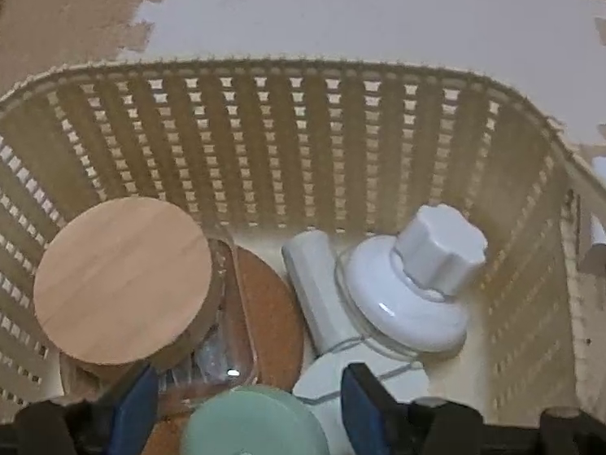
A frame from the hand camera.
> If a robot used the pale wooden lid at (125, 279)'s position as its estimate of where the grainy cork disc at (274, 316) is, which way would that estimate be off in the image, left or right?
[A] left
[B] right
[A] left
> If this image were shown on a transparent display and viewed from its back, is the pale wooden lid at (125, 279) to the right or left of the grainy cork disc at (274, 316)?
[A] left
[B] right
[B] right
